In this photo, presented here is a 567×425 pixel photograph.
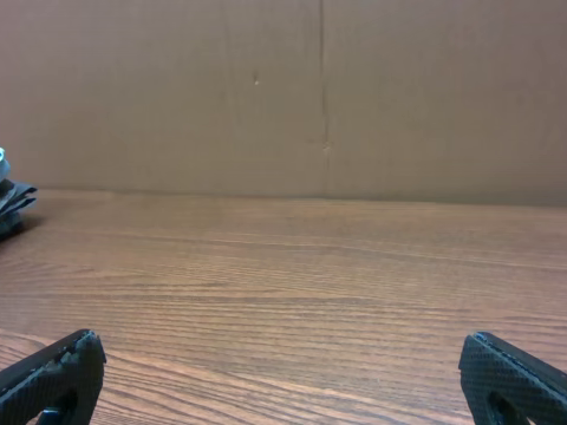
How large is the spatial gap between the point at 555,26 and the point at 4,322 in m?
0.717

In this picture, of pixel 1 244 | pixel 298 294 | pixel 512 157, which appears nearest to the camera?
pixel 298 294

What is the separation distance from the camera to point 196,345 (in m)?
0.361

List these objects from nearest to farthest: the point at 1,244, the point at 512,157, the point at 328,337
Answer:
the point at 328,337, the point at 512,157, the point at 1,244

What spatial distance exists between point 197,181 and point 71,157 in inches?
10.79

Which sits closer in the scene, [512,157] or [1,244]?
[512,157]

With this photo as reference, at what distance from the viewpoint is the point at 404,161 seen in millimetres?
582

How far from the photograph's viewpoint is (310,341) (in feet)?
1.162

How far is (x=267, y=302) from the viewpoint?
1.344 ft

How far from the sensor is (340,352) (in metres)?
0.340

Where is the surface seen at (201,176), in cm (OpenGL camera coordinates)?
(-14.7, 6.5, -68.7)

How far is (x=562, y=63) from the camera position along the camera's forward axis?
18.47 inches

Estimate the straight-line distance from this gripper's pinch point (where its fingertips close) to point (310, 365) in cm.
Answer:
25.4

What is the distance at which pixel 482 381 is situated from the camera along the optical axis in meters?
0.086

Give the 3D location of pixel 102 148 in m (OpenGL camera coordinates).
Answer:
(-0.342, 0.122, -0.718)

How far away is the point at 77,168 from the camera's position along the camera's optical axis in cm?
76.1

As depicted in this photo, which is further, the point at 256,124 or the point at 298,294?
the point at 256,124

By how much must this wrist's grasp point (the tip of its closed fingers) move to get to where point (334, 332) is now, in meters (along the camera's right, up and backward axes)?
(0.049, -0.079, -0.268)

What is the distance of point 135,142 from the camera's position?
0.689m

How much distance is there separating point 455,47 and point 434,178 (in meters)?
0.187

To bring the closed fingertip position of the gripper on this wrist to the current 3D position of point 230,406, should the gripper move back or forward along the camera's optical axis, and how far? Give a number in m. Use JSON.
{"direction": "forward", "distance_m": 0.203}

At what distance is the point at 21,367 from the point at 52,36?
724 millimetres

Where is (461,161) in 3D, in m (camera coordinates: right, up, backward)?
(0.261, 0.075, -0.561)

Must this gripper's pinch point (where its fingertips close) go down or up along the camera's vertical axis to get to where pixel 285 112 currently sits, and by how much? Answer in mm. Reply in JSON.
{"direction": "up", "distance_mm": 188}

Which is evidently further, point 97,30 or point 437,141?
point 97,30

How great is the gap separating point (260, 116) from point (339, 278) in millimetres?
294

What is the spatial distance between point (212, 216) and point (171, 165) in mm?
147
